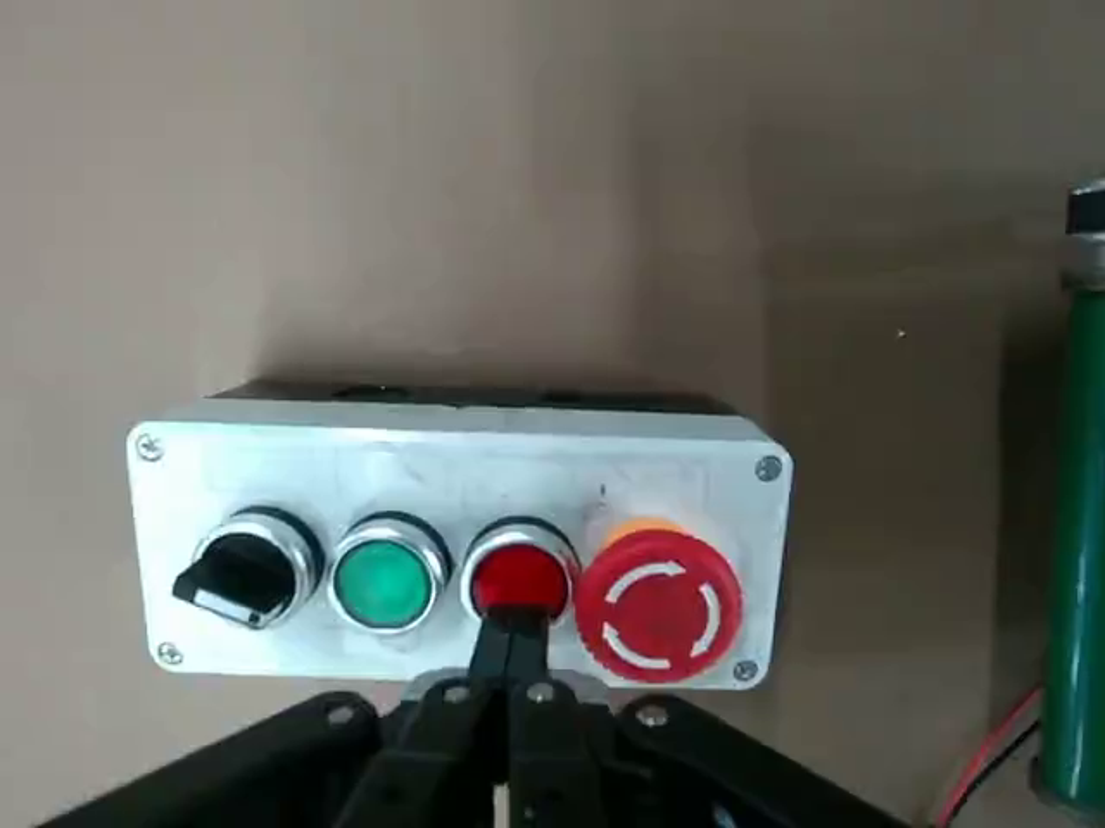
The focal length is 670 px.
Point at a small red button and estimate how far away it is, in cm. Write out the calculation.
Position in the image: (518, 580)
Opposite edges: (474, 576), (567, 581)
Size in the image = √((567 − 474)² + (581 − 576)²) = 93 px
Physical size ≈ 2.3 cm
Depth = focal length × physical size ÷ size in the image = 670 × 2.3 ÷ 93 = 16.6 cm
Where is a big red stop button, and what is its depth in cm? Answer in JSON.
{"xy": [658, 602], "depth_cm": 15.4}
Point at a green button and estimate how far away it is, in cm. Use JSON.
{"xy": [387, 580], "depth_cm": 16.3}
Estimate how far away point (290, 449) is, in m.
0.168
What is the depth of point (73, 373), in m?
0.229
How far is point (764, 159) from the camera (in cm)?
21.6
